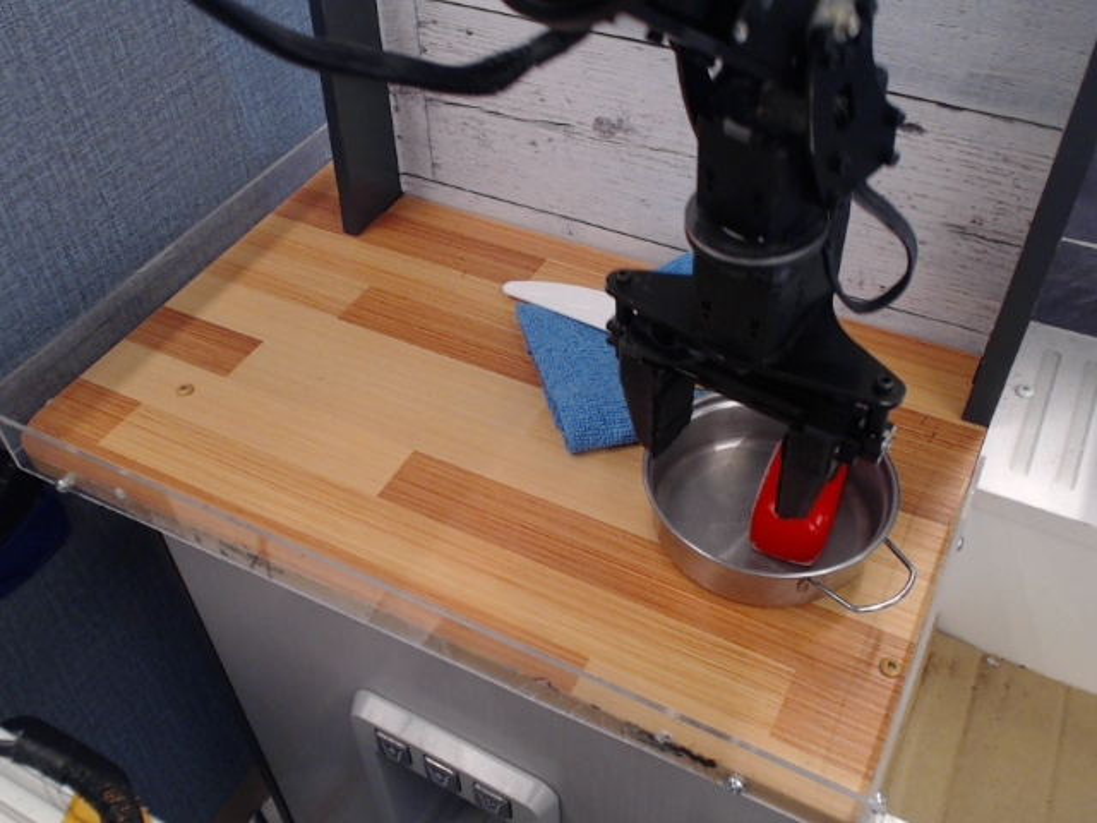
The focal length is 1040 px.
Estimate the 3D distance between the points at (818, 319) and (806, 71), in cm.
10.3
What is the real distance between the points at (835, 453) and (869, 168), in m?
0.087
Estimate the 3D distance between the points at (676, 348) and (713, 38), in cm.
14.7
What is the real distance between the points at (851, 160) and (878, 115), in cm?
1.3
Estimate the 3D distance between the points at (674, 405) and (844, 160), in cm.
12.8
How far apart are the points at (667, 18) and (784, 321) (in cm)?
12.2
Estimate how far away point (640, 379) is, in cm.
35.3
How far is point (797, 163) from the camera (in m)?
0.267
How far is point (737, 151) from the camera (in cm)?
27.0
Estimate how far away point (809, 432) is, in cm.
31.8
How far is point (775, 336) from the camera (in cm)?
30.8
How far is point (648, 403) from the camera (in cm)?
35.9
